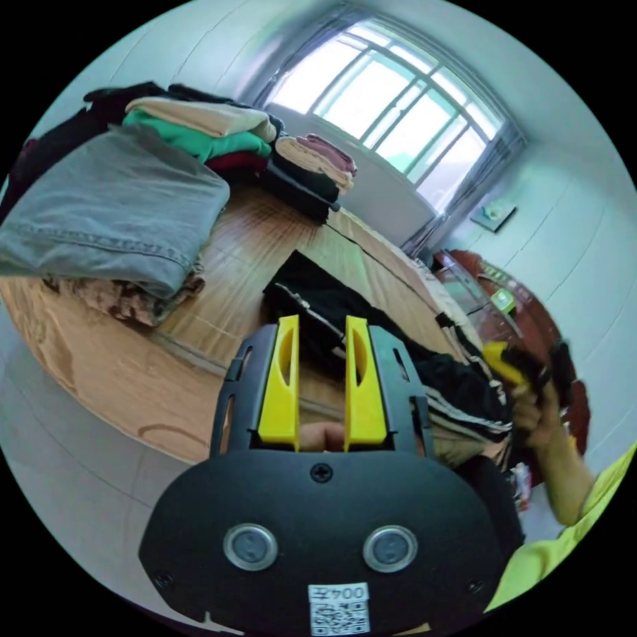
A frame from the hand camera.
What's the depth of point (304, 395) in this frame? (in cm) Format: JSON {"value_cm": 20.7}
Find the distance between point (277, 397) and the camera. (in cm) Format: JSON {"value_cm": 7.2}
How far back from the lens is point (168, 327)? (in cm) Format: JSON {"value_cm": 16.0}
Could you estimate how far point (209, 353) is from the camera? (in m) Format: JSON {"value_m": 0.174}
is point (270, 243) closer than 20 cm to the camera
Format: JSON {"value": false}
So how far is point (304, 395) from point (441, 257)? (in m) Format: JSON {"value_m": 2.540}
